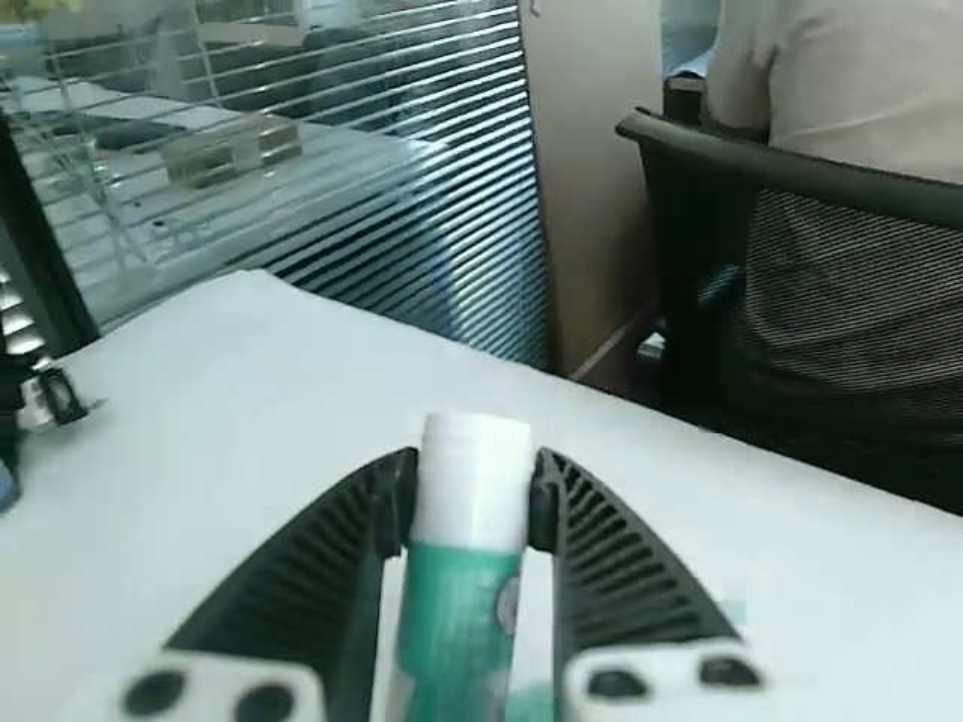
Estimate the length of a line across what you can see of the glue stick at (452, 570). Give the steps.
True size: about 2.2 cm
Edges: (407, 564), (520, 579)
Apparent size = sqrt((520 - 407)^2 + (579 - 564)^2) = 114 px
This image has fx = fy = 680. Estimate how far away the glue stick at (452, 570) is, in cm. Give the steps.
Depth = focal length * true size / apparent size = 680 * 2.2 / 114 = 13.1 cm
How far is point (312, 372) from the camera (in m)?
0.57
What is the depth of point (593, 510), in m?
0.11
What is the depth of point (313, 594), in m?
0.09
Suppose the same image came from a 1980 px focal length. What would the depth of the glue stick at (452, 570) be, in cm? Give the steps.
Depth = focal length * true size / apparent size = 1980 * 2.2 / 114 = 38.2 cm
